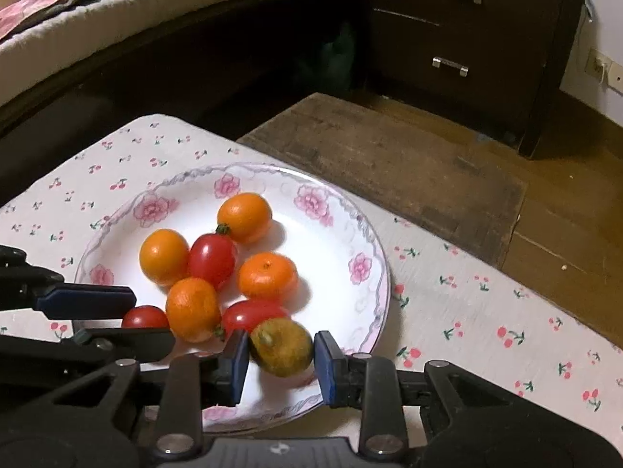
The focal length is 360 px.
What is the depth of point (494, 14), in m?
0.55
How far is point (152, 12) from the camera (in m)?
0.36
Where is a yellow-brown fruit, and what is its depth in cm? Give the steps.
Pixel: (282, 348)
Edges: (274, 317), (289, 376)
Size in the image = √((289 - 274)² + (376 - 317)²) = 61 px
Real size ≈ 2.5 cm
Depth = focal length × real size / size in the image = 360 × 2.5 / 61 = 14.8 cm
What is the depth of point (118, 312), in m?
0.18
